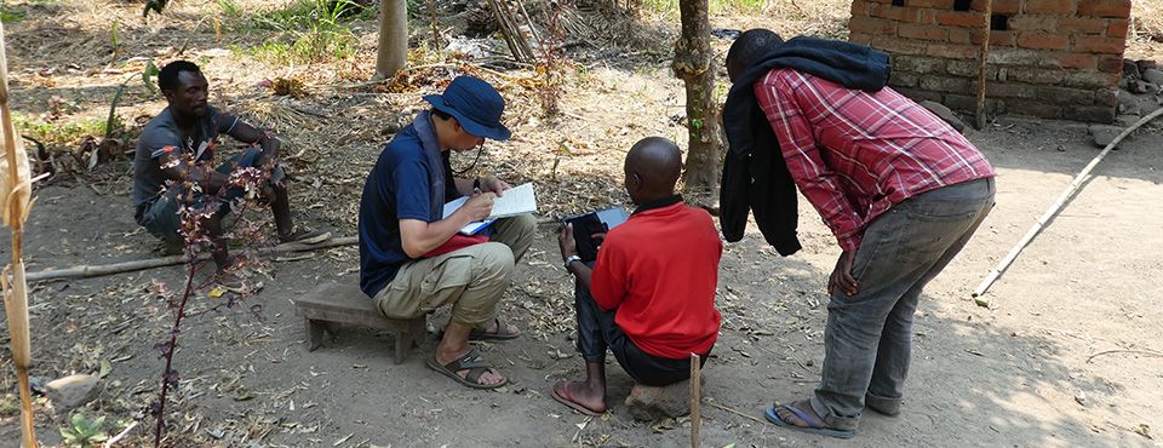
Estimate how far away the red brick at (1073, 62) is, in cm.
722.7
